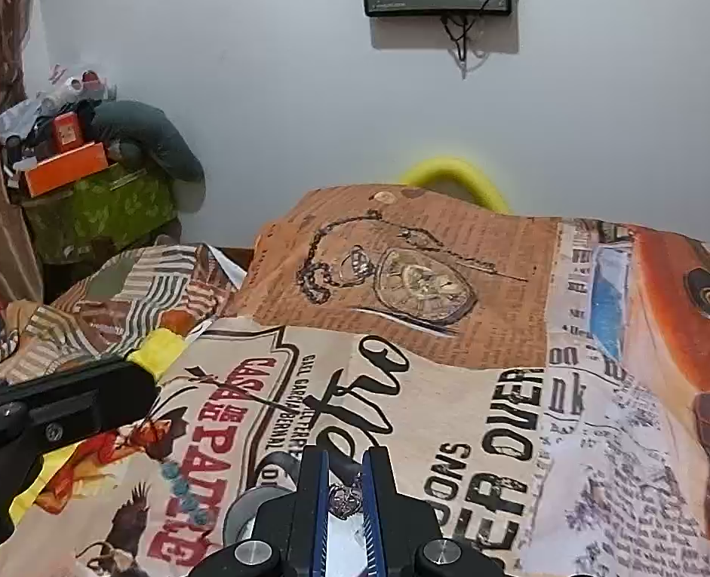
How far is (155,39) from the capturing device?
1.436m

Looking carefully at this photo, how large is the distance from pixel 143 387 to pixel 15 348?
917 mm

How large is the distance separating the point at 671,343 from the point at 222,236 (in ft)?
5.236

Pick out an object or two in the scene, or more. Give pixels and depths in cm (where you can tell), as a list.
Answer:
- bedspread [614,452]: 29.8 cm
- cluttered green-covered stand [95,210]: 136.0 cm
- turquoise bead strand [187,490]
- round silver box [342,553]

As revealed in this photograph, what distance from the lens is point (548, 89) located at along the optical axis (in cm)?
112.5

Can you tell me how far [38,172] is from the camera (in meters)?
1.199

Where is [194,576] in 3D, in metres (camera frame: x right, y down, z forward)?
(-0.027, 0.048, 0.065)

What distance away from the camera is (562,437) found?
1.055ft

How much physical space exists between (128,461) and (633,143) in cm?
135.0

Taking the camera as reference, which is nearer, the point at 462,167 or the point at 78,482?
the point at 78,482

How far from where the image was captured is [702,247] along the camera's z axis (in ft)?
1.907

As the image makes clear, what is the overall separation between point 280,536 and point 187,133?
174.4 centimetres

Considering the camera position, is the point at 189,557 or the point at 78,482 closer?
the point at 189,557

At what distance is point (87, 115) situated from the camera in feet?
4.179

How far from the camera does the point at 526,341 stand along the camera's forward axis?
19.33 inches

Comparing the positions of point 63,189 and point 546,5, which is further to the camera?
point 63,189

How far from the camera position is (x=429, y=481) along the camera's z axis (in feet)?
0.963

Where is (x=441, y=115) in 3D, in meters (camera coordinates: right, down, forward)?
(0.249, -0.508, 1.277)
